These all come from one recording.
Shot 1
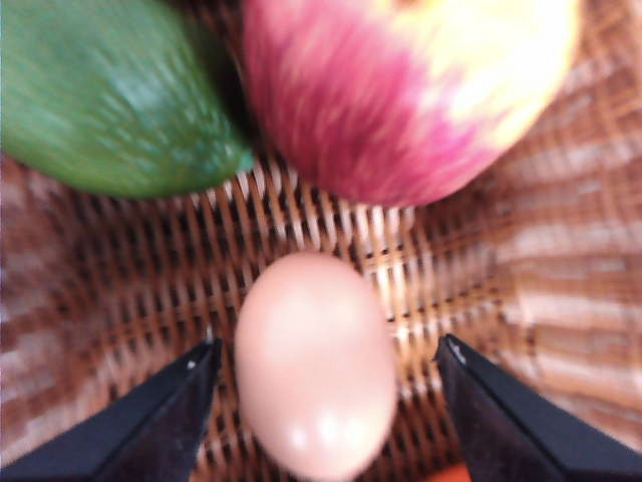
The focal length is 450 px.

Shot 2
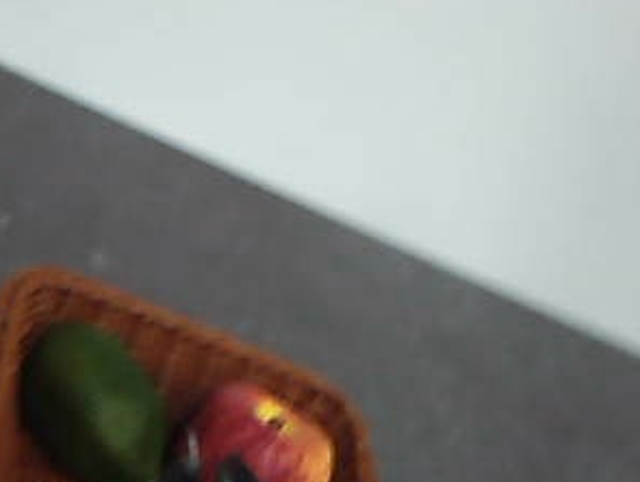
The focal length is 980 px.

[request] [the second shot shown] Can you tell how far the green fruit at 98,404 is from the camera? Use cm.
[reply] 41.7 cm
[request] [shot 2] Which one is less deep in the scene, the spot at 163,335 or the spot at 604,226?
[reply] the spot at 163,335
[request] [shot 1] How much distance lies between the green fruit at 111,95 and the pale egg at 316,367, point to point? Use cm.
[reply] 7.5 cm
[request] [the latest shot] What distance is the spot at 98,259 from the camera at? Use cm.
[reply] 60.3 cm
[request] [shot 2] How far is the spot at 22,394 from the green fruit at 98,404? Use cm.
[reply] 4.2 cm
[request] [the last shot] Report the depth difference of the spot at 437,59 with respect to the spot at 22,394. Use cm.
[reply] 33.1 cm
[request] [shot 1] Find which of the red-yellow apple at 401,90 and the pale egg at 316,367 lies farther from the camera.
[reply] the pale egg
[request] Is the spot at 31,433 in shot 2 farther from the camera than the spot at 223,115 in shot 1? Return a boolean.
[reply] true
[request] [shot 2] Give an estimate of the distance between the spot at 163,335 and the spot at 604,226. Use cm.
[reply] 49.9 cm
